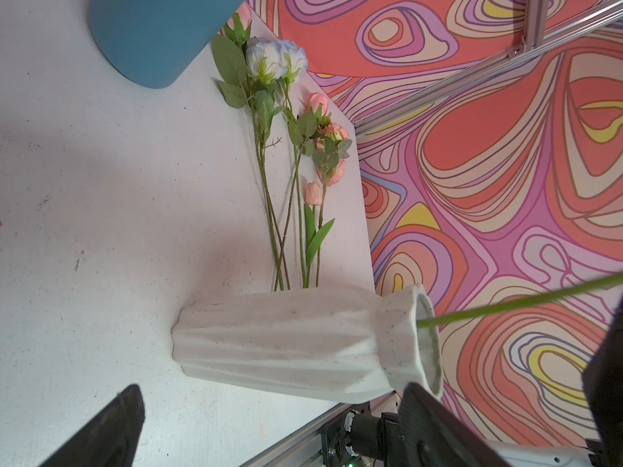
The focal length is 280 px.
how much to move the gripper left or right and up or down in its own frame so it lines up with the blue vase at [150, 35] In the tool frame, pointing the fingers straight at the blue vase at [150, 35] calls for a shift of 114 mm to the left and 134 mm up.
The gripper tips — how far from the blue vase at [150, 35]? 308 mm away.
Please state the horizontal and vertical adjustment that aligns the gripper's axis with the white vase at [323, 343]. It's 34 mm to the right and 49 mm down.
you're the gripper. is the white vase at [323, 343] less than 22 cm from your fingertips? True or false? True
